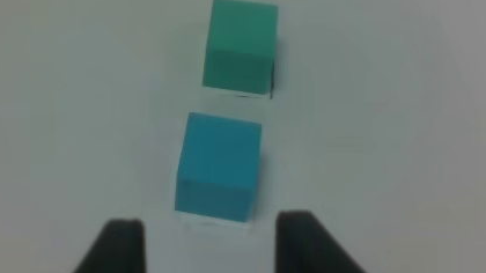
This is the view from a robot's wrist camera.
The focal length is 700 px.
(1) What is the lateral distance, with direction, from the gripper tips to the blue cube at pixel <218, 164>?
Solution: 23 millimeters to the right, more or less.
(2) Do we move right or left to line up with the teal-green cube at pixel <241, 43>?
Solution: I'd say right.
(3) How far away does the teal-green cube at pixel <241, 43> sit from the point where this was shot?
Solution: The teal-green cube at pixel <241, 43> sits about 414 millimeters away.
